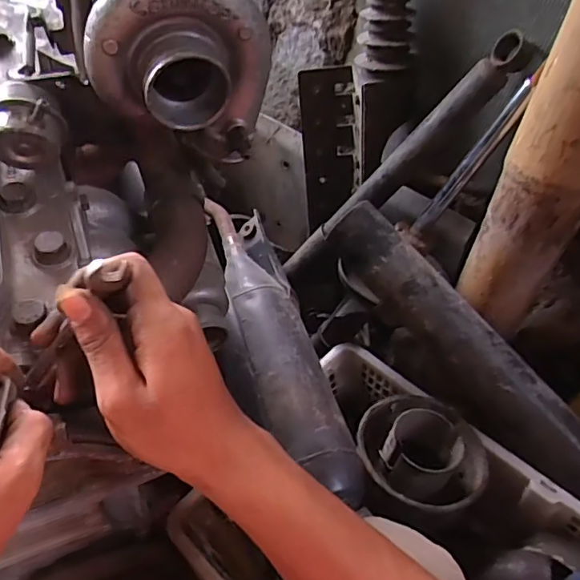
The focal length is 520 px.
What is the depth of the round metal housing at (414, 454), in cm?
60.4
